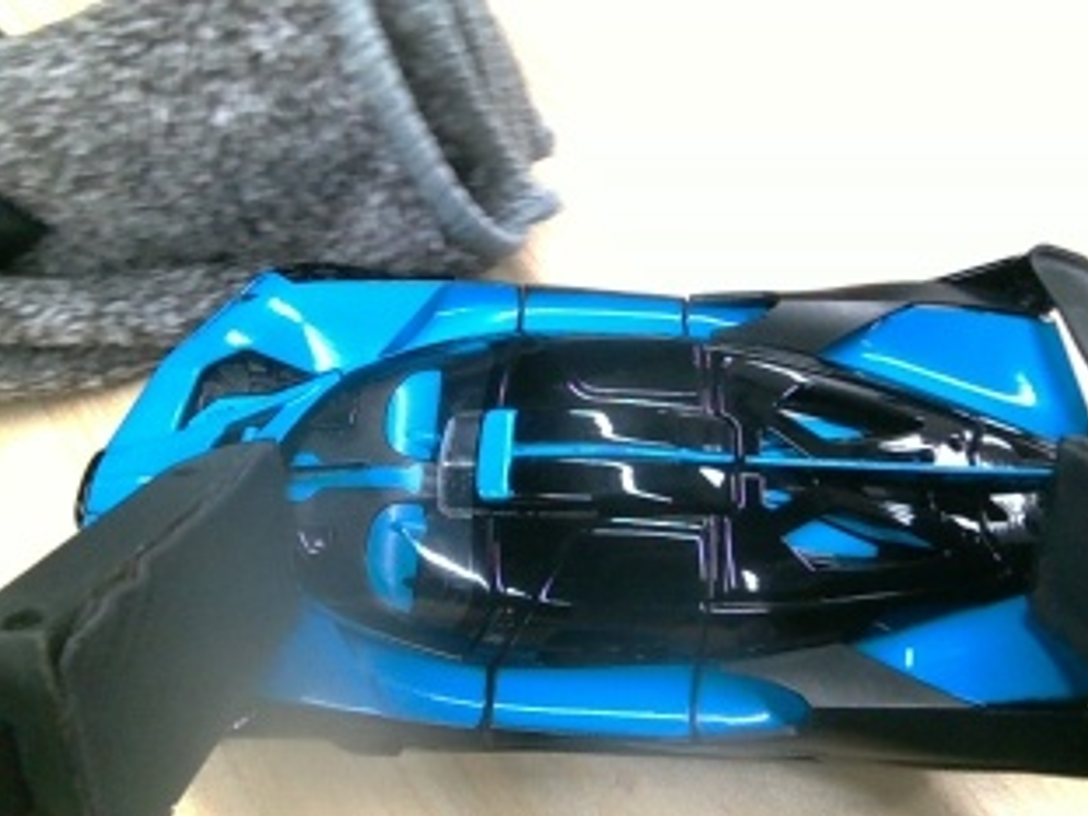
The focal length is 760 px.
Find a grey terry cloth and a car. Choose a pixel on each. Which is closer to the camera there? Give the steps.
Grey terry cloth: at (222, 138), depth ≈ 11.3 cm
Car: at (666, 509), depth ≈ 9.2 cm
Depths: 9.2 < 11.3
Closer: car
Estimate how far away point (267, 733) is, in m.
0.087
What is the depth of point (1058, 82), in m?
0.168
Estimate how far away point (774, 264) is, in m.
0.147
